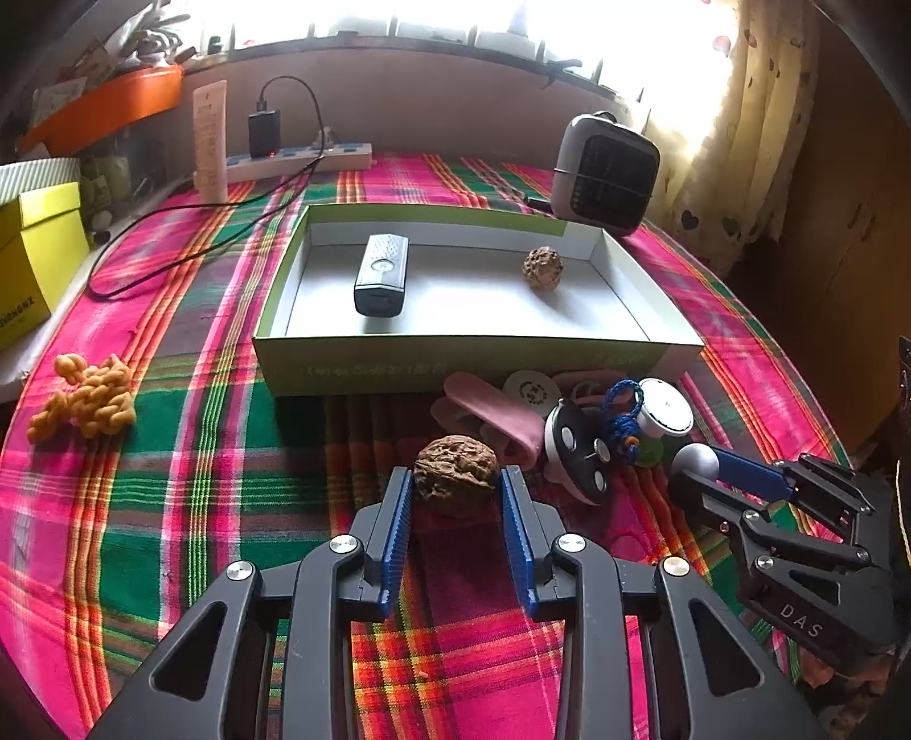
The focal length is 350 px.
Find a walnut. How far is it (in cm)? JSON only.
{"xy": [456, 471], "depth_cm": 11.2}
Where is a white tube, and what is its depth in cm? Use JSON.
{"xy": [216, 173], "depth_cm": 25.5}
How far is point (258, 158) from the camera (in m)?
0.342
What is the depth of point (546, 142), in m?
0.554
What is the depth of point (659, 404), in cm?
14.1
